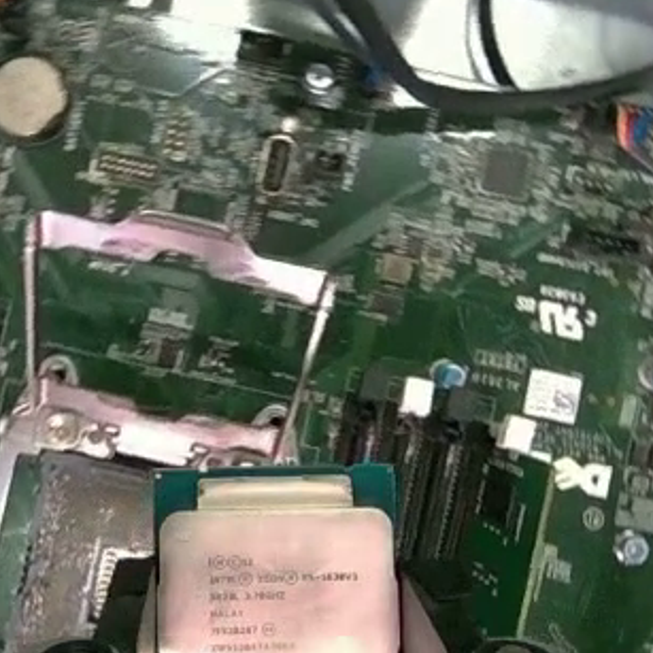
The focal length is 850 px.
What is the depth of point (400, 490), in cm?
20.4
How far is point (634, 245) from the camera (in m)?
0.203
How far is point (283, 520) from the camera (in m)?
0.156
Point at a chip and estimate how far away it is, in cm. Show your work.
Position in the image: (505, 177)
Endpoints: (502, 196), (513, 146)
Apparent size = √((513 − 502)² + (196 − 146)²) = 51 px
Real size ≈ 1.3 cm
Distance from the camera = focal length × real size ÷ apparent size = 850 × 1.3 ÷ 51 = 21.7 cm
